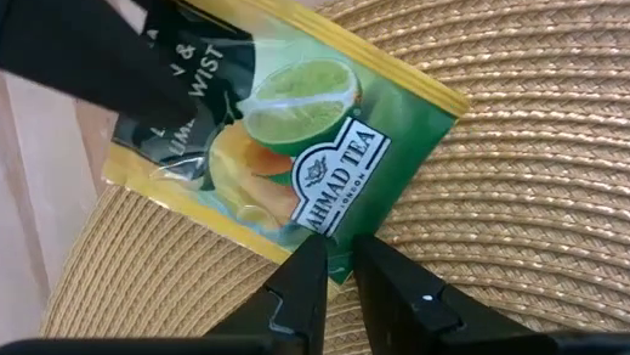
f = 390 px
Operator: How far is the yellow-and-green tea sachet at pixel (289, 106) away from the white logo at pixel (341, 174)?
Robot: 2.0 centimetres
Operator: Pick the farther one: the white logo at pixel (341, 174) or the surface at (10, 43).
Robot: The white logo at pixel (341, 174)
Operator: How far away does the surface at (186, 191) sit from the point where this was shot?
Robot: 9.7 centimetres
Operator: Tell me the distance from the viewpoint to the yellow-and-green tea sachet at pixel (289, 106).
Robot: 8.8 centimetres
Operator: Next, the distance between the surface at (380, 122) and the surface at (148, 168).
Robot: 5.7 centimetres
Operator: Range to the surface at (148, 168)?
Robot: 9.6 centimetres
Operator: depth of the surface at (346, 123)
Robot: 8.9 centimetres
